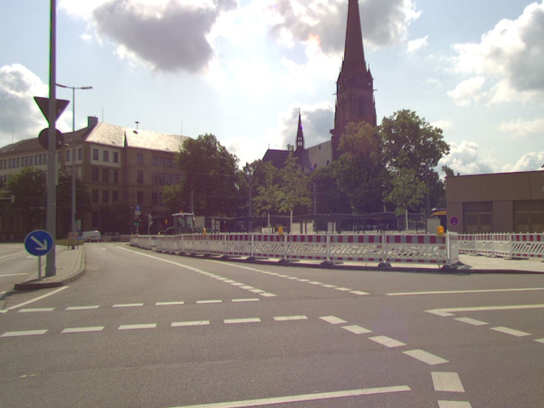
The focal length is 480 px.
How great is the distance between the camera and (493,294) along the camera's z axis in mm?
8958

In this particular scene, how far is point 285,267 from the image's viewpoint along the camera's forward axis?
701 inches

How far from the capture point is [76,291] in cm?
1066

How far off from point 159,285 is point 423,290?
6.09 m

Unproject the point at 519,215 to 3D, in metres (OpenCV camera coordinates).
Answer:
(15.18, 0.66, 27.94)

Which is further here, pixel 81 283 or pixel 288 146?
pixel 288 146

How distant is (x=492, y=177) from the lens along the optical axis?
2861cm

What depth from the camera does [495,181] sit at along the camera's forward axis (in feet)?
93.4

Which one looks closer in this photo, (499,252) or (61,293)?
(61,293)

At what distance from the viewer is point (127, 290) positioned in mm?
10720

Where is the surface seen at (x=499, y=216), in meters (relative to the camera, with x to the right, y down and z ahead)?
(14.07, 0.76, 28.30)

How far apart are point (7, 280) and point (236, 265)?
770cm

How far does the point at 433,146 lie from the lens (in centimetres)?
7329

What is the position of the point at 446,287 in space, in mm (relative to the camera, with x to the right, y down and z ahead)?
(3884, 1795, 10235)

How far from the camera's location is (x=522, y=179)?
2761cm

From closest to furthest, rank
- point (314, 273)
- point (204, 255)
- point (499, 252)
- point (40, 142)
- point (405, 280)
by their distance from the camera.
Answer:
point (405, 280) → point (40, 142) → point (314, 273) → point (499, 252) → point (204, 255)

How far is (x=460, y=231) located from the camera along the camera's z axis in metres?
29.6

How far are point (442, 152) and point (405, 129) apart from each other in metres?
6.81

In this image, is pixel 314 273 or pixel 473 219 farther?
pixel 473 219

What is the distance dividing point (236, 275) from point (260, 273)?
1.09 metres

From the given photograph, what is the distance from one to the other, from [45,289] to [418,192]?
60.3 ft

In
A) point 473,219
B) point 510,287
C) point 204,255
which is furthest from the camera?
point 473,219

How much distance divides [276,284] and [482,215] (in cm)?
2214
